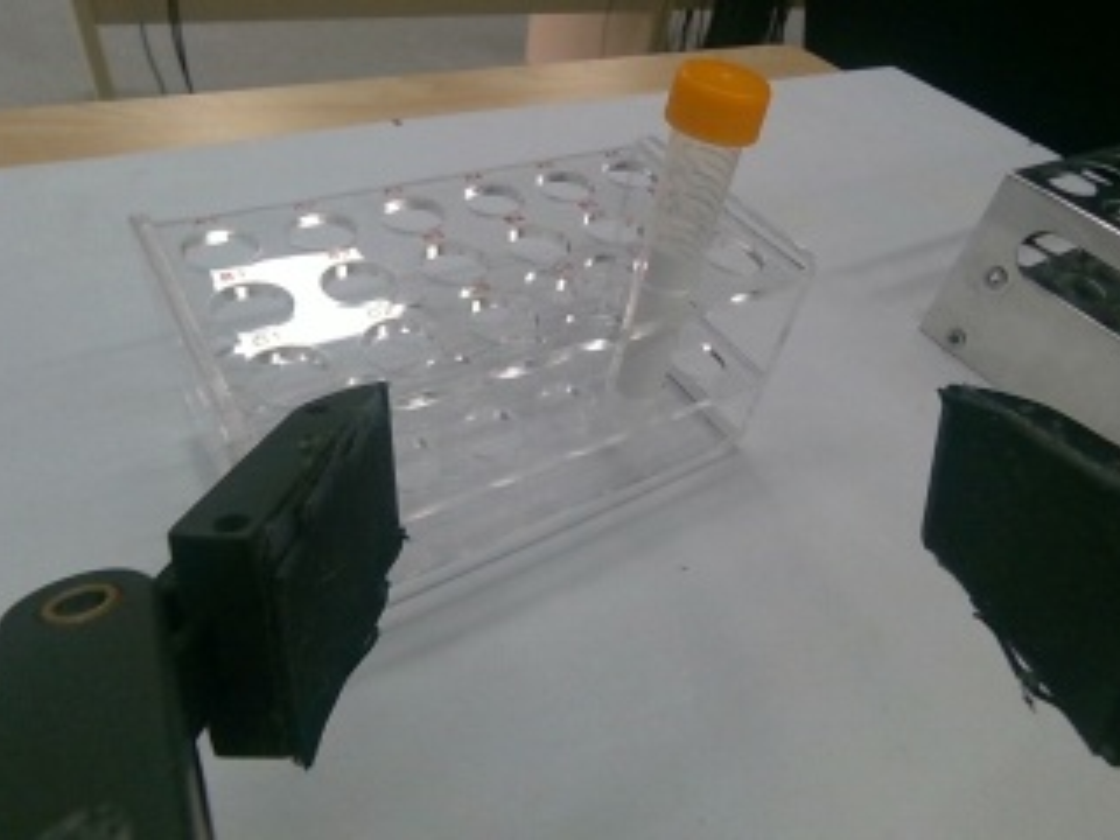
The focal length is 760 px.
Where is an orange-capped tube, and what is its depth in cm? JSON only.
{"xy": [722, 92], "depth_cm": 15.5}
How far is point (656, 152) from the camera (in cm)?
23.9
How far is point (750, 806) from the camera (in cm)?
17.4
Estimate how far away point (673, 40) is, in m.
1.808
